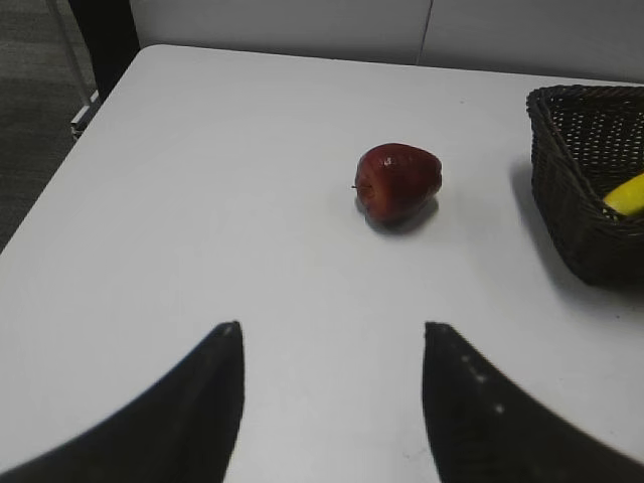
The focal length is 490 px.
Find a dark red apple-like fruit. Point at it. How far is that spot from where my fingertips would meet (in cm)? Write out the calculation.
Where the fingertips would meet: pixel (333, 360), depth ≈ 12.0 cm
Dark red apple-like fruit: pixel (399, 180), depth ≈ 45.2 cm
Forward = object depth − fingertip depth = 45.2 − 12.0 = 33.2 cm
Right of the fingertips ≈ 6.7 cm
Down from the fingertips ≈ -7.5 cm
Distance = √(forward² + right² + down²) = √(33.2² + 6.7² + (-7.5)²) = 34.7 cm
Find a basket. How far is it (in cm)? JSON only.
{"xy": [584, 181], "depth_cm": 39.3}
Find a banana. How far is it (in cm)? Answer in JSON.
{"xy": [629, 194], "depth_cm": 45.2}
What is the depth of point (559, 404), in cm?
36.7
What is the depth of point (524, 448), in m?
0.07
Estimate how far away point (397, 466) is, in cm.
33.6
